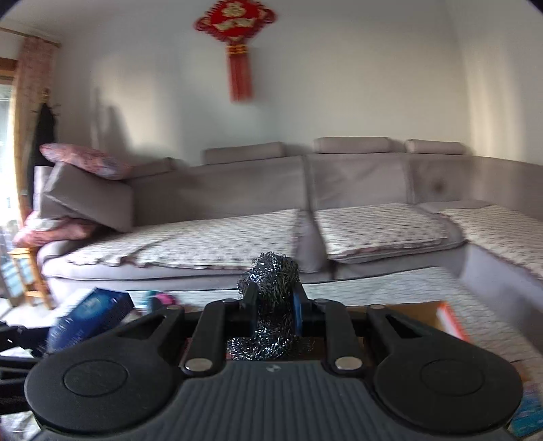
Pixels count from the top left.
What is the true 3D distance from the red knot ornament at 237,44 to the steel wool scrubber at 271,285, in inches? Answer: 74.0 inches
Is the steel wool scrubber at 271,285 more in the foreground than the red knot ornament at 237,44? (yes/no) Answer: Yes
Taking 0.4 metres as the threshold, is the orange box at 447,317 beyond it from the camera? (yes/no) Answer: No
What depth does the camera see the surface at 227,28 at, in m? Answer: 1.353 metres
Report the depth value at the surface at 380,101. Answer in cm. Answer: 152.9 centimetres
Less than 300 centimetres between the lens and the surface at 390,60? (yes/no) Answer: Yes
